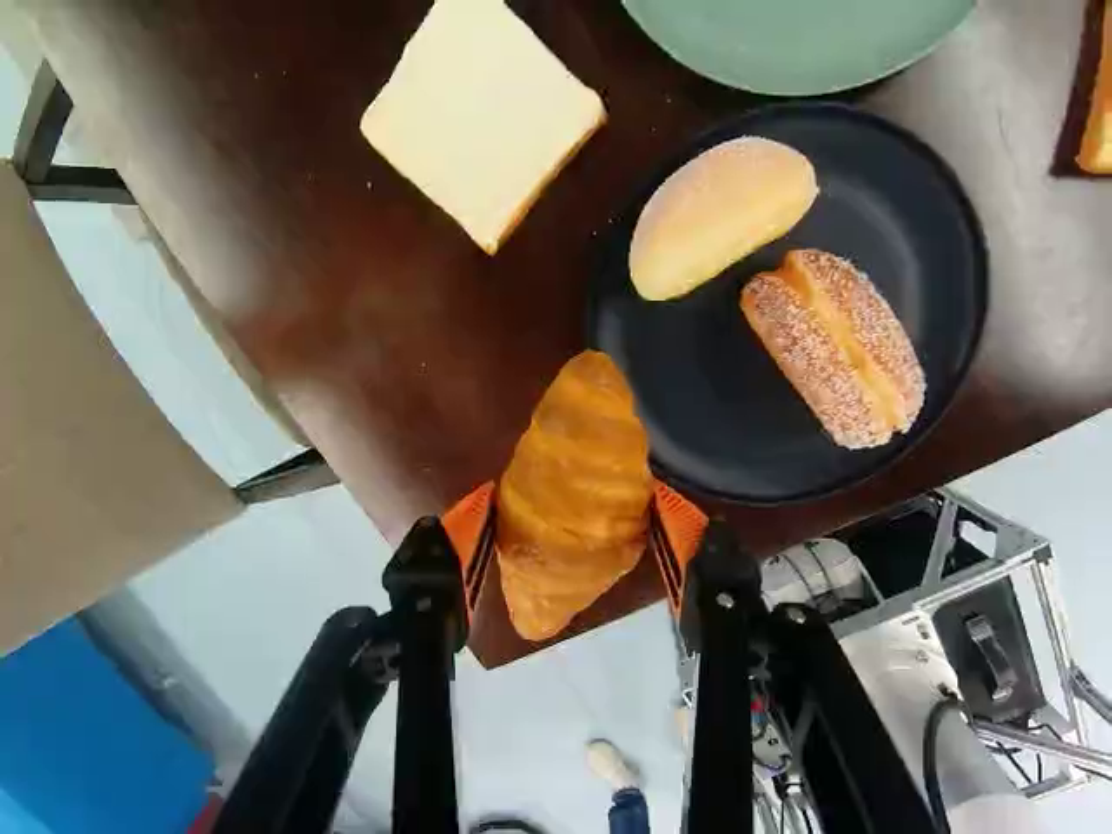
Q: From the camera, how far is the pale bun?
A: Around 22.1 cm
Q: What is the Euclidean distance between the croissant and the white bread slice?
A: Around 23.3 cm
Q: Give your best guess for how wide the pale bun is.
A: Around 5.8 cm
